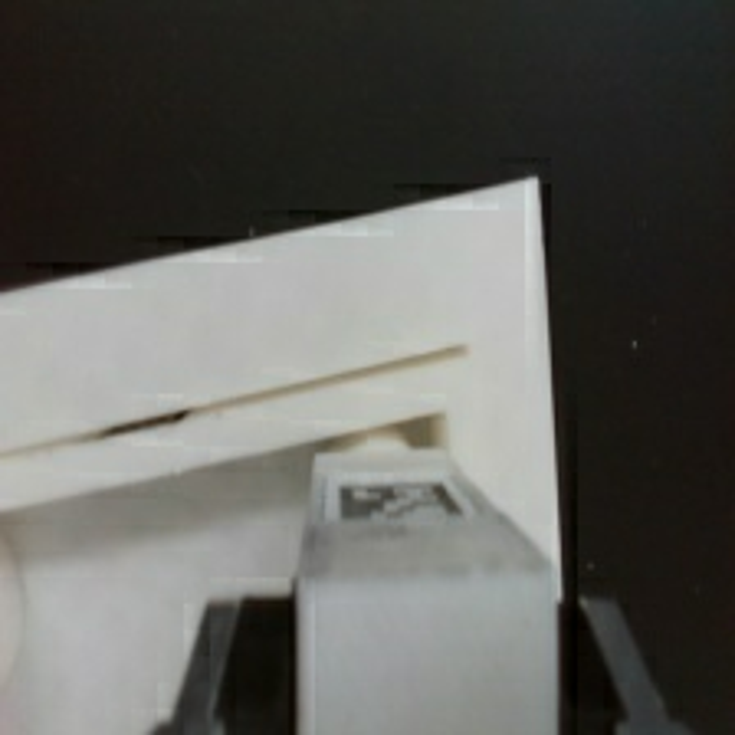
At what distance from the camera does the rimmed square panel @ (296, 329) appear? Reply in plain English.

The rimmed square panel @ (296, 329) sits 12.5 cm from the camera.

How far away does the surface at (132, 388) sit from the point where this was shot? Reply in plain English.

The surface at (132, 388) lies at roughly 12.2 cm from the camera.

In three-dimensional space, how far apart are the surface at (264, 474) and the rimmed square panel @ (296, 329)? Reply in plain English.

The Euclidean distance from the surface at (264, 474) to the rimmed square panel @ (296, 329) measures 3.7 cm.

